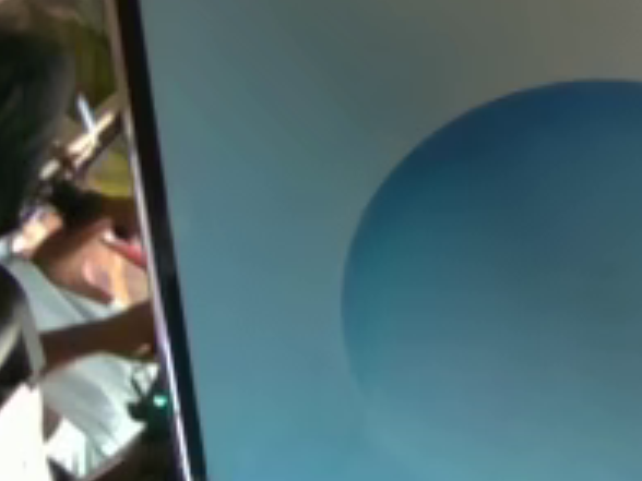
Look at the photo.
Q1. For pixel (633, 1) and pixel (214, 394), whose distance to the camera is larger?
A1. pixel (214, 394)

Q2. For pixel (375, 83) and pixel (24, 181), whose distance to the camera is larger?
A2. pixel (24, 181)

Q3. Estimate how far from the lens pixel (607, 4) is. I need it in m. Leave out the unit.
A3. 0.067

